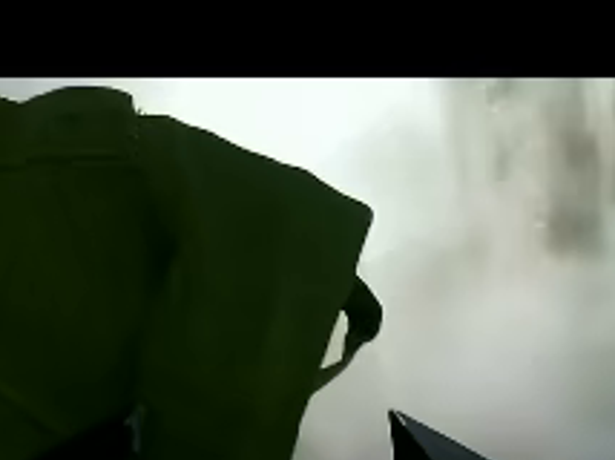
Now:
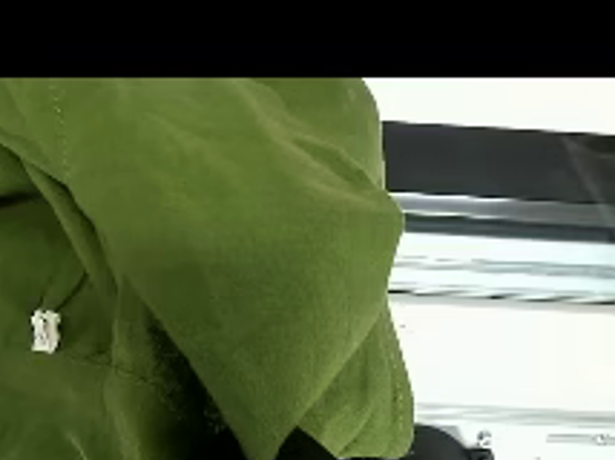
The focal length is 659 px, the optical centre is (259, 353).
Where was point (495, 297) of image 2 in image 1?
out of view
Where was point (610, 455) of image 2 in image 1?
out of view
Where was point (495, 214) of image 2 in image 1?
out of view
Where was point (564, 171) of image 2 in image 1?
out of view
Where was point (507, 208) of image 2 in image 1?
out of view
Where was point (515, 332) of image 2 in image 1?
out of view
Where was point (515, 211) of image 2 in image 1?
out of view
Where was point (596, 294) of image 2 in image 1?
out of view
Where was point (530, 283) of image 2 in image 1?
out of view
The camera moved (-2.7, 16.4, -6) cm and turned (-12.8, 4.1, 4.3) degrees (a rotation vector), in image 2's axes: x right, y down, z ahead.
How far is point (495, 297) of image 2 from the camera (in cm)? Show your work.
In image 1: out of view, so can't triangulate
Depth by eye ≈ 42.0 cm
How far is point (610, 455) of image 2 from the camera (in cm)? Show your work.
In image 1: out of view, so can't triangulate
Depth by eye ≈ 47.4 cm
